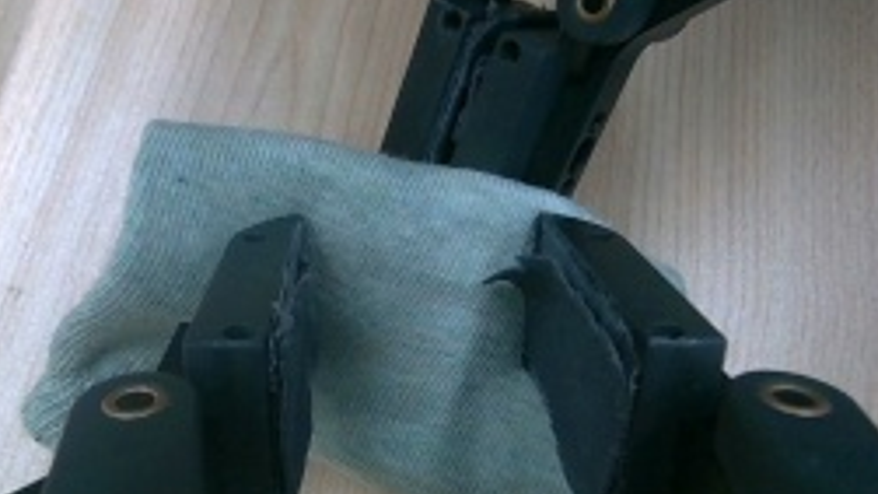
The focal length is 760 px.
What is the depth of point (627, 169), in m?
0.141
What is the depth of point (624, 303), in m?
0.074
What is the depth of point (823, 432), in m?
0.062
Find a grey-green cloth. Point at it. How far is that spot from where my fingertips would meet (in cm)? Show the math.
Where the fingertips would meet: at (401, 258), depth ≈ 10.8 cm
Grey-green cloth: at (425, 404), depth ≈ 9.4 cm
Ahead = object depth - fingertip depth = 9.4 - 10.8 = -1.4 cm
Right of the fingertips ≈ 0.2 cm
Down from the fingertips ≈ 1.9 cm
Total distance = √(ahead² + right² + down²) = √((-1.4)² + 0.2² + 1.9²) = 2.4 cm
